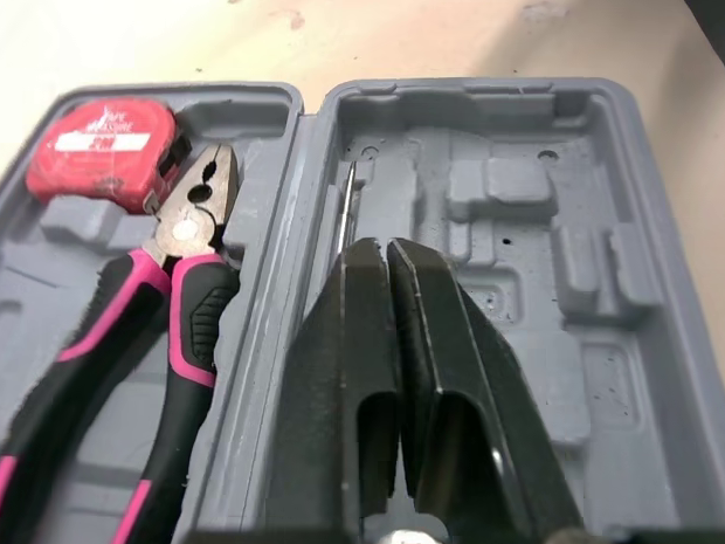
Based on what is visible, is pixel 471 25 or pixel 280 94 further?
pixel 471 25

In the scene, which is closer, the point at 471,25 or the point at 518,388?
the point at 518,388

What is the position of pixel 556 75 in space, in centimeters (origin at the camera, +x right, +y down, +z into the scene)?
(9.6, -9.8, 22.8)

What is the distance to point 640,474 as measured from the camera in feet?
0.387

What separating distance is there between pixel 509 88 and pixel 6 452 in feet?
0.658

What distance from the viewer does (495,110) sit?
0.599 feet

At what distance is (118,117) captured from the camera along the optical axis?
18.5cm

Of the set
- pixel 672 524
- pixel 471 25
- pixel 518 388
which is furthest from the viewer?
pixel 471 25

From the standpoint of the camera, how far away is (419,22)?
254mm

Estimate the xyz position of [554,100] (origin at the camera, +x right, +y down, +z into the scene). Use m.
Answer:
(0.074, -0.066, 0.176)

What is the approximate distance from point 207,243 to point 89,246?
2.11 inches

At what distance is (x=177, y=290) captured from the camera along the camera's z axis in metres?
0.140

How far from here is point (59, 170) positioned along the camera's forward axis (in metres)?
0.173

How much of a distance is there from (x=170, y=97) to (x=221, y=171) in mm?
53

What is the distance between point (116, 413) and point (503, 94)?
0.177 metres

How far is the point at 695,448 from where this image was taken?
0.113m

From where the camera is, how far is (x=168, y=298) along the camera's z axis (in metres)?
0.150

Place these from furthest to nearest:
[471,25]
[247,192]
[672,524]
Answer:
[471,25] → [247,192] → [672,524]

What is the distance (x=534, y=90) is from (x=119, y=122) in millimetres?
164

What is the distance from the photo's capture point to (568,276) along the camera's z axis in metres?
0.145

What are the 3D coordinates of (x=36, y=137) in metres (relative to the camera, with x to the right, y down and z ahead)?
(-0.138, -0.057, 0.192)

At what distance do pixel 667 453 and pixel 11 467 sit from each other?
0.173 metres

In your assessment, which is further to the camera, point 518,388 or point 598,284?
point 598,284
